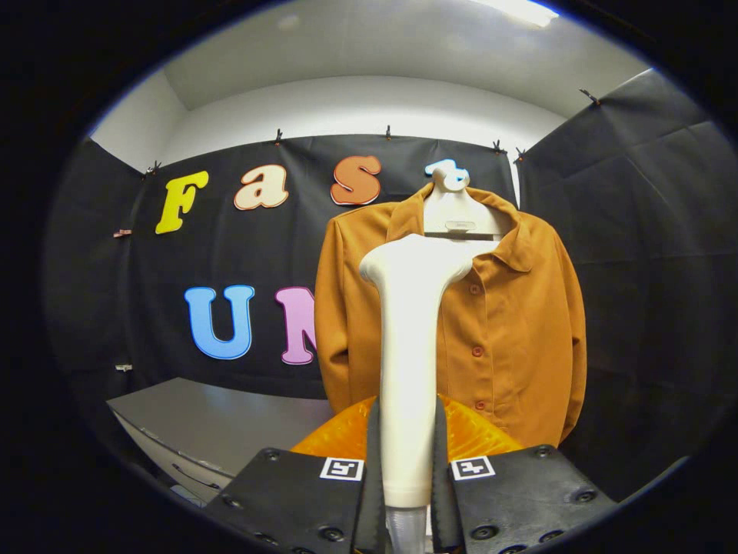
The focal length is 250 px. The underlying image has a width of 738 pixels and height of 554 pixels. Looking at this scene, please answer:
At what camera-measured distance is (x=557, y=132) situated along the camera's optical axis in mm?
683

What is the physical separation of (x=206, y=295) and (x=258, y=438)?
74.8 centimetres

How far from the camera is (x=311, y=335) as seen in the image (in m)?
0.876

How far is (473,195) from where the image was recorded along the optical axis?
395 millimetres

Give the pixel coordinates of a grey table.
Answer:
(219, 423)

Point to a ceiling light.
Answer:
[522, 9]

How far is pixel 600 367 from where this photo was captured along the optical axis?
1.599 feet

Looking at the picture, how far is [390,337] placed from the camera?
12.9cm

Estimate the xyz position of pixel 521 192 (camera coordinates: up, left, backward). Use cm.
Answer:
(52.7, -78.0, -108.0)

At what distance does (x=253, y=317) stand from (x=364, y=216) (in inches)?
27.54

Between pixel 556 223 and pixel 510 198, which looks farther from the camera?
pixel 510 198

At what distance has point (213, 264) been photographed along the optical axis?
0.872 metres

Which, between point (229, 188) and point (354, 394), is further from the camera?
point (229, 188)

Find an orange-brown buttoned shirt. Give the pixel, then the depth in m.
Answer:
(511, 324), 0.319 m

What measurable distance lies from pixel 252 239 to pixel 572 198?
1259 millimetres

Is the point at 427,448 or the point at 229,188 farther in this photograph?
the point at 229,188

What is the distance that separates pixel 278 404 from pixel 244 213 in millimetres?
829

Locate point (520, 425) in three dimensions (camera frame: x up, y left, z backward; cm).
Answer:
(-26.8, -22.7, -27.3)

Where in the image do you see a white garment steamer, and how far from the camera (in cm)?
[410, 354], 12.0 cm

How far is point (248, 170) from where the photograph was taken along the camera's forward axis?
3.125 feet

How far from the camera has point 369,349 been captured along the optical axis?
0.326m

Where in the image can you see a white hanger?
(453, 208)
